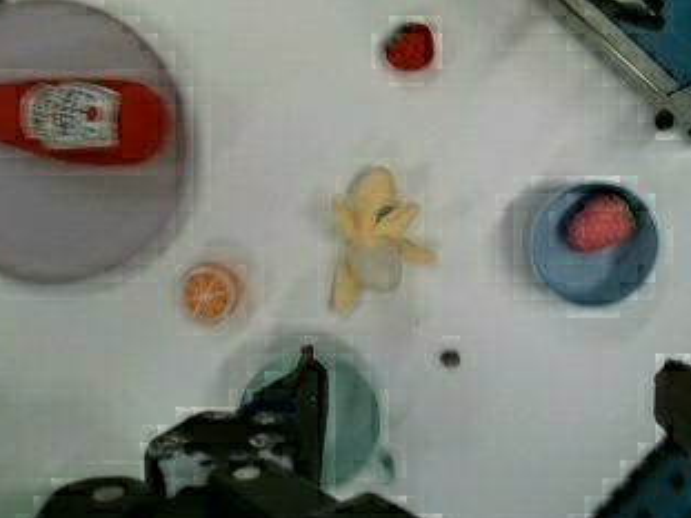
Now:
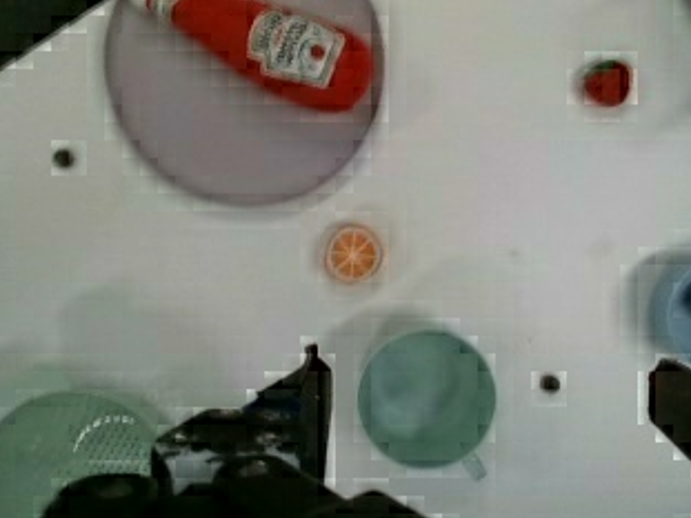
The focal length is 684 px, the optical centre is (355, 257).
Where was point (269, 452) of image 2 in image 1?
on the gripper
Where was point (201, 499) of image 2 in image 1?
on the gripper
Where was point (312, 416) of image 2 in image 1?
on the gripper
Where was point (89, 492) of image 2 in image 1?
on the gripper
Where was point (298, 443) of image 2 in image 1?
on the gripper
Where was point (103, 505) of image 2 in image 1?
on the gripper
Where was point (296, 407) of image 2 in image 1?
on the gripper
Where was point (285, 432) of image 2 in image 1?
on the gripper
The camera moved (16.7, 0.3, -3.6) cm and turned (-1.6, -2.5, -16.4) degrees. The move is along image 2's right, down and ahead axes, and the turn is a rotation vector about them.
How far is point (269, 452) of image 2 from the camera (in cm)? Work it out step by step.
In image 1: it moves with the camera, so can't triangulate
Estimated depth ≈ 10.9 cm
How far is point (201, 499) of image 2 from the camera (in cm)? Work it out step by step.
In image 1: it moves with the camera, so can't triangulate
Estimated depth ≈ 10.2 cm
